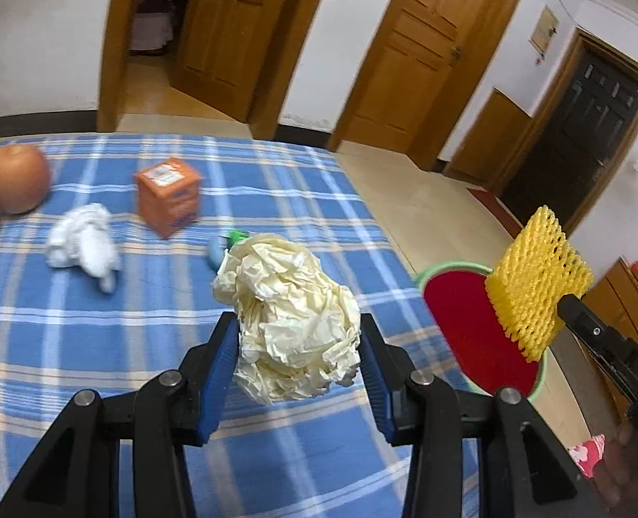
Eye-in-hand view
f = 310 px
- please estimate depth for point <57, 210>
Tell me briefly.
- Looks like 0.208m.
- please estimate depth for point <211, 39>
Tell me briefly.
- Looks like 1.481m.
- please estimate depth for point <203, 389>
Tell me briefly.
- Looks like 0.073m.
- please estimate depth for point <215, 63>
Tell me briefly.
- Looks like 1.567m.
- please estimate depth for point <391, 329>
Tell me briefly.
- Looks like 0.267m.
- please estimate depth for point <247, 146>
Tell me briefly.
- Looks like 0.394m.
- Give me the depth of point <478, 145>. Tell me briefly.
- Maybe 2.225m.
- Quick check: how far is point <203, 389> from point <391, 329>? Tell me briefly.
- Roughly 0.219m.
